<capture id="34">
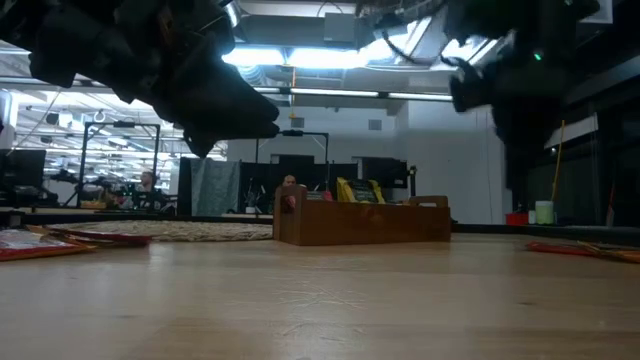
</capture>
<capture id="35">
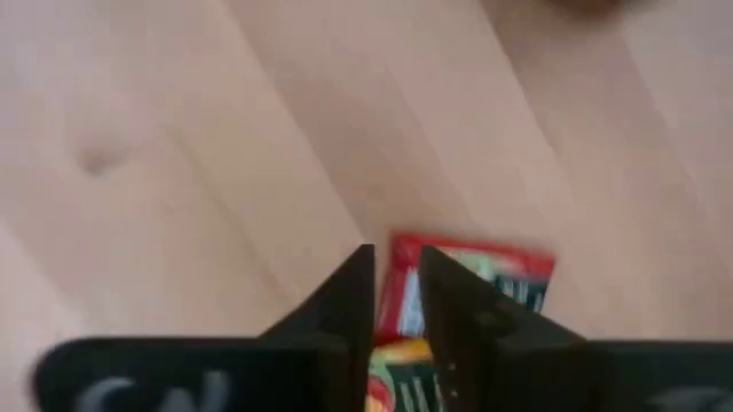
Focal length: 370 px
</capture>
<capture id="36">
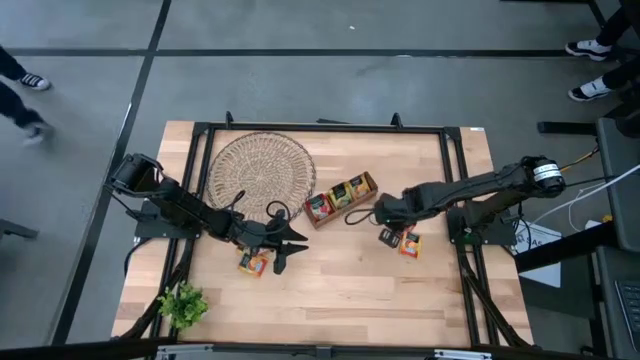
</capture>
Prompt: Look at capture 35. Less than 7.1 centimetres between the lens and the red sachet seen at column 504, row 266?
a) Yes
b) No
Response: b

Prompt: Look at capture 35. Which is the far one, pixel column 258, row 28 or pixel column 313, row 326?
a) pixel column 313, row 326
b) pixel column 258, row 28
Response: b

